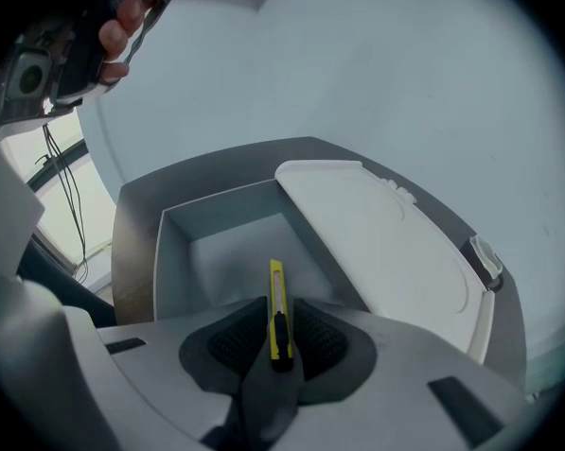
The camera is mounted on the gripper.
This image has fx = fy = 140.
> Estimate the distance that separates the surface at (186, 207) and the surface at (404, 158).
76.3 centimeters
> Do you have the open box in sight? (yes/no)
yes
